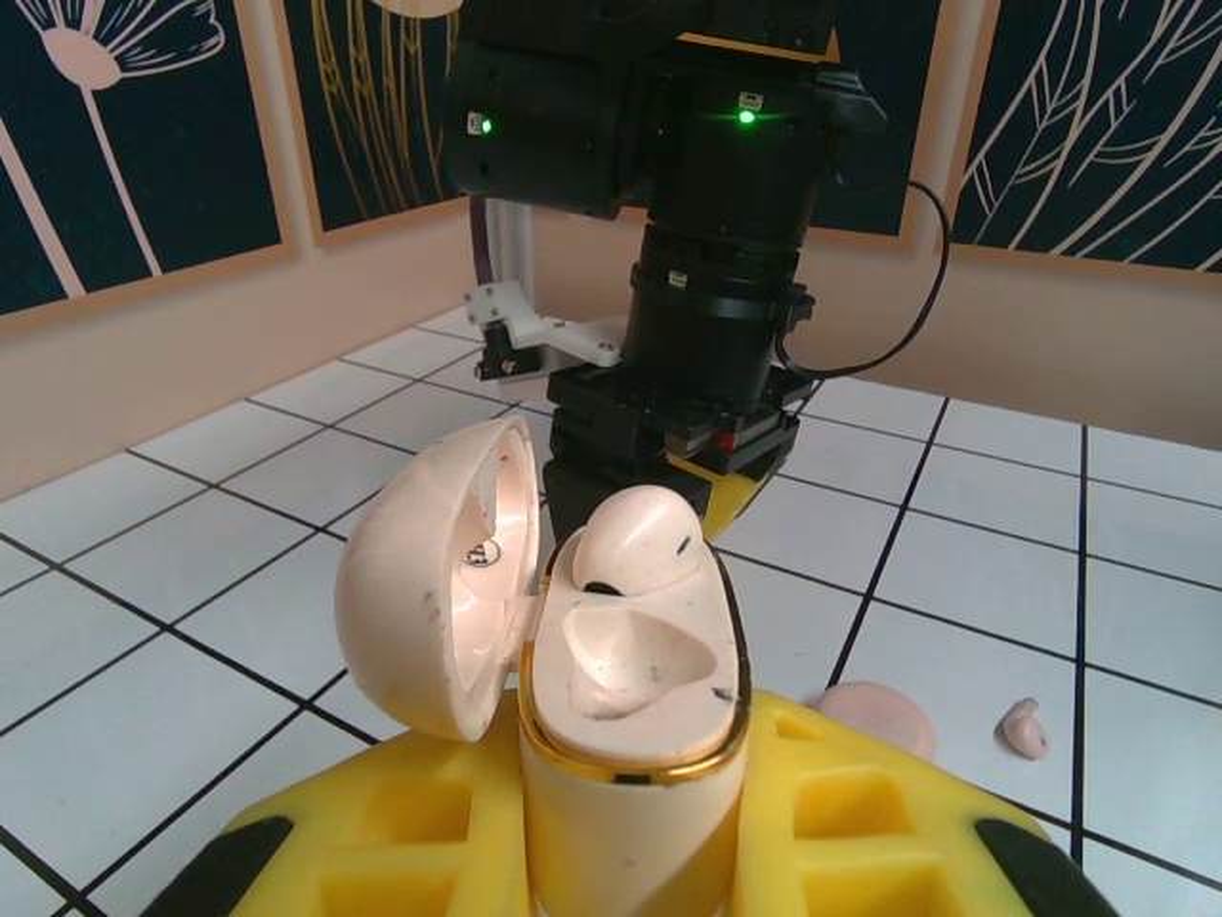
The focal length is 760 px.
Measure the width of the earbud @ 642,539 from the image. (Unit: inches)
approx. 0.6 in
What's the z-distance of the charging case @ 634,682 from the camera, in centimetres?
approx. 7.7 cm
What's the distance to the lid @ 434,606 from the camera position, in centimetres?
approx. 6.2 cm
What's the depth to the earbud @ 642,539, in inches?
approx. 3.5 in
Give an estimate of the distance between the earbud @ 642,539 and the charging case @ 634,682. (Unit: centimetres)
approx. 1.8 cm
